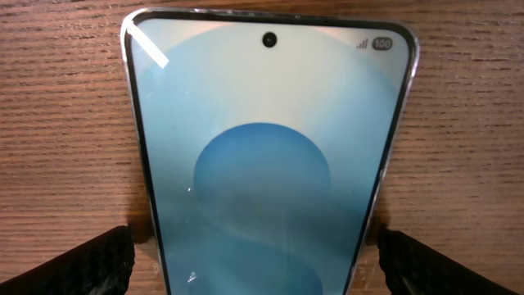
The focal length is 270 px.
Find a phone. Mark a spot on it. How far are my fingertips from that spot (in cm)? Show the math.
Where the fingertips would meet: pixel (259, 242), depth ≈ 9.5 cm
Phone: pixel (270, 90), depth ≈ 7.3 cm
Forward = object depth - fingertip depth = 7.3 - 9.5 = -2.2 cm
Right of the fingertips ≈ 0.3 cm
Down from the fingertips ≈ -5.0 cm
Distance = sqrt(forward^2 + right^2 + down^2) = sqrt((-2.2)^2 + 0.3^2 + (-5.0)^2) = 5.5 cm
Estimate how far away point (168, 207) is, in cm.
9.0
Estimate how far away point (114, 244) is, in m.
0.084
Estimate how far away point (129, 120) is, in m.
0.081
